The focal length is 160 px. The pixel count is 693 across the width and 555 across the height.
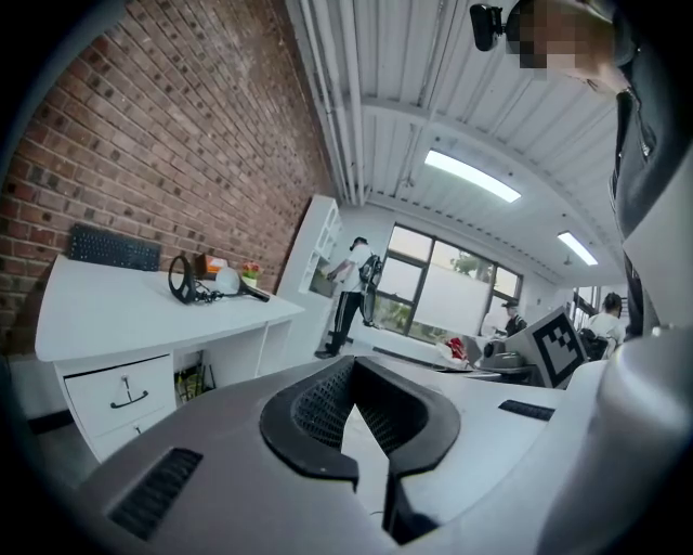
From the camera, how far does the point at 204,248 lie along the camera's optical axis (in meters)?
0.806

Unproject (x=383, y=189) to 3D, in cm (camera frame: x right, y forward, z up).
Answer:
(62.6, 282.5, 162.9)

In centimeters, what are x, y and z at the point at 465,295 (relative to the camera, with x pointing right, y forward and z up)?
(242.1, 304.8, -40.4)

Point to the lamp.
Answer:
[185,281]

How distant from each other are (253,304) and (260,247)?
0.764 meters

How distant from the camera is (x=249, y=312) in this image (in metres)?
0.654

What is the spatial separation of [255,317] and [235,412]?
28.44 inches

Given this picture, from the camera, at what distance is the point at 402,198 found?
9.596 ft

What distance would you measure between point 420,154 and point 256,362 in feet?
8.853

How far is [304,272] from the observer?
5.830 feet

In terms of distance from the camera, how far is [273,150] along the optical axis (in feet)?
3.347

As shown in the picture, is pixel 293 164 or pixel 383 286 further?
pixel 383 286

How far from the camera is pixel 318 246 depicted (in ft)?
6.252

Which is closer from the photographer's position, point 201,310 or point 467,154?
point 201,310

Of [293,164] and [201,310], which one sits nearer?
[201,310]

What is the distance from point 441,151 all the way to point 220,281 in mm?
2116

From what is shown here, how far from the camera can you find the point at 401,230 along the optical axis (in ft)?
10.478

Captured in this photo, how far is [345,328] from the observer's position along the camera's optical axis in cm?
203.2
